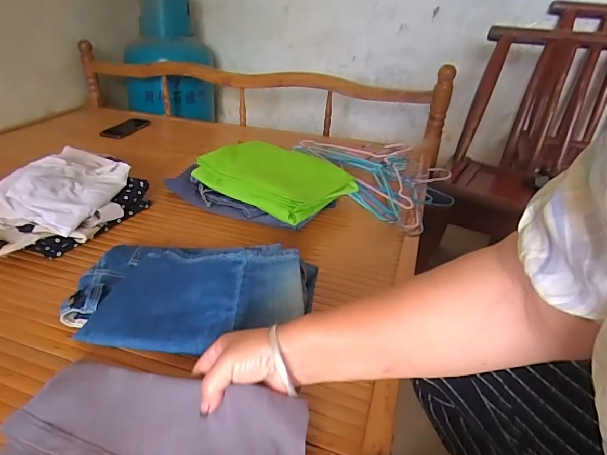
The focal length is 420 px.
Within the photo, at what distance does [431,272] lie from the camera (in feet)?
1.169

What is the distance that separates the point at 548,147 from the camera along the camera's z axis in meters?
1.197

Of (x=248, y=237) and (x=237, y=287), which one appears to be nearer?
(x=237, y=287)

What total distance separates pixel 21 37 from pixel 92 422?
119.6 centimetres

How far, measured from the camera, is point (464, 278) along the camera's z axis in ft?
1.101

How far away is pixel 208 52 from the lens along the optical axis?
1621 millimetres

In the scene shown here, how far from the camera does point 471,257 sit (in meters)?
0.348

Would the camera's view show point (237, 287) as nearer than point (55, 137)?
Yes

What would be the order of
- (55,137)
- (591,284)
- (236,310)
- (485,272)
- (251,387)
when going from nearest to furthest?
(591,284) < (485,272) < (251,387) < (236,310) < (55,137)

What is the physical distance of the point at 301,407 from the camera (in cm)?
36.0

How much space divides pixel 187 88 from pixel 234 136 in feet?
1.154

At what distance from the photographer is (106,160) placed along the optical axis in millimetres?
801

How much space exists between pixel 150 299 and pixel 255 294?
0.140m

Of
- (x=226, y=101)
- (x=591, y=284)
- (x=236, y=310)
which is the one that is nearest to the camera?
(x=591, y=284)

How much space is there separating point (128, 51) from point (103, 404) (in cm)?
142.2

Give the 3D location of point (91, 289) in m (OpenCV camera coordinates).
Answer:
(-0.282, 0.082, 0.534)

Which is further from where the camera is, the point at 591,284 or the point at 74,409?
the point at 74,409

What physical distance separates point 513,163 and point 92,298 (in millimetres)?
1151

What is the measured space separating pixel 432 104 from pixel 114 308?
3.192ft

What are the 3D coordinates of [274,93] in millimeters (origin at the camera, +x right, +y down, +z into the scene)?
(-118, -526, 1630)

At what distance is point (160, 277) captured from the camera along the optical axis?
566 mm

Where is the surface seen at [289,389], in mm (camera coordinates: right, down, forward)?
(-13, 143, 367)

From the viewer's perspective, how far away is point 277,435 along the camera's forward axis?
1.127ft
